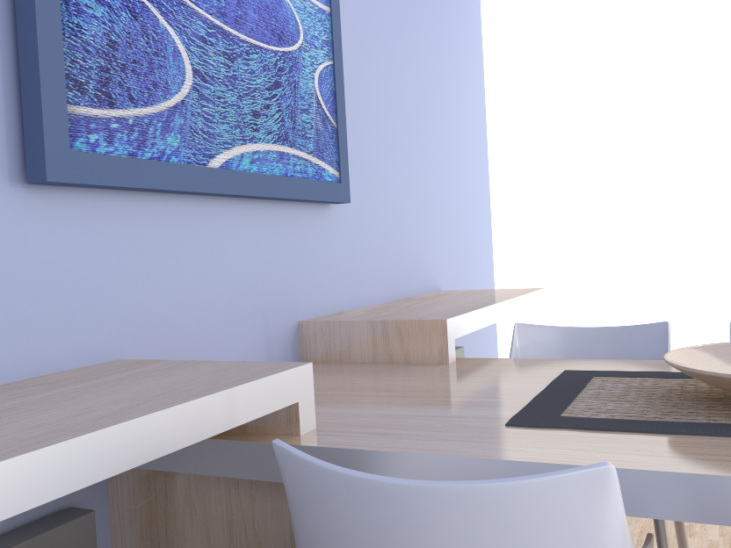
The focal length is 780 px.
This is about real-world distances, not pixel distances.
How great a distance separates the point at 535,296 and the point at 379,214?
2.39 feet

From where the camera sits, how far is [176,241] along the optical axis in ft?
5.90

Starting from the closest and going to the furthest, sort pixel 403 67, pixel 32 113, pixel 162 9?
pixel 32 113, pixel 162 9, pixel 403 67

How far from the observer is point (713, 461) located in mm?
1106

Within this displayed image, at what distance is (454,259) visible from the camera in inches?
145

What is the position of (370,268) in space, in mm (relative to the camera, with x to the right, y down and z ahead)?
(17, -20, 2797)

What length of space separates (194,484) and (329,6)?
157 centimetres

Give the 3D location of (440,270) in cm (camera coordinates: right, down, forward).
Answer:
(33, -1, 349)

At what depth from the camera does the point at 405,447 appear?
49.6 inches

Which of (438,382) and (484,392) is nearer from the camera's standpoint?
(484,392)

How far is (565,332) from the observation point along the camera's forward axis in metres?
2.39

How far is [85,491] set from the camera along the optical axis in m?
1.51

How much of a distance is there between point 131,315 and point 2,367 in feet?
1.13

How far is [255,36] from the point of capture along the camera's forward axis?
2019 mm

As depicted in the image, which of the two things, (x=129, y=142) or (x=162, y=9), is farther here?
(x=162, y=9)

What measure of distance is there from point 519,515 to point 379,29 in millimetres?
2401

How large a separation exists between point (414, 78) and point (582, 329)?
1.41 meters

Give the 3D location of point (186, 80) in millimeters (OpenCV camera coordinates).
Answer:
(-404, -438, 1748)

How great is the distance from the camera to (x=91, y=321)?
5.08 feet

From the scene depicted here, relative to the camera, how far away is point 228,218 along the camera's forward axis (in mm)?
1999

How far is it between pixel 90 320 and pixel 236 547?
0.53 metres

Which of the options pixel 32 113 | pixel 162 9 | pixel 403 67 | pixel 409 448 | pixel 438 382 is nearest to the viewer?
pixel 409 448

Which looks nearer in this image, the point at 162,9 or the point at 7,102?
the point at 7,102
